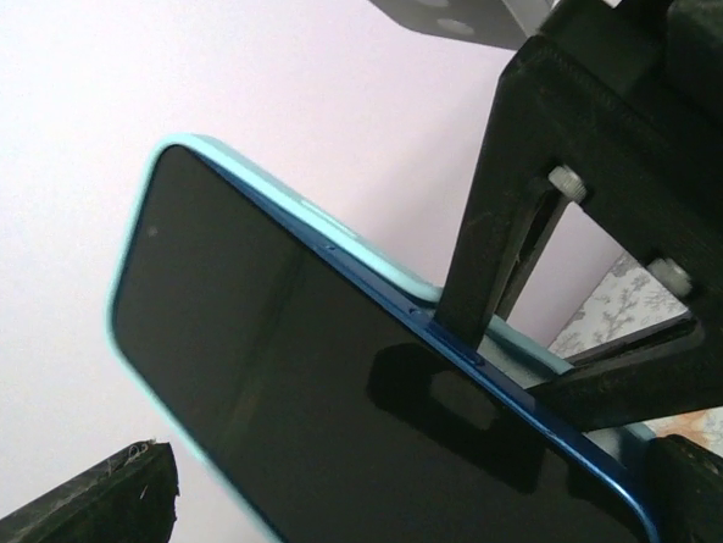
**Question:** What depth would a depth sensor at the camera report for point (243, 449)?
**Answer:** ~5.4 inches

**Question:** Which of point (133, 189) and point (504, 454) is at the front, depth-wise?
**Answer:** Point (504, 454)

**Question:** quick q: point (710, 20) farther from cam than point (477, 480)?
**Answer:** Nope

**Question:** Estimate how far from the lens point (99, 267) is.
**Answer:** ~13.4 inches

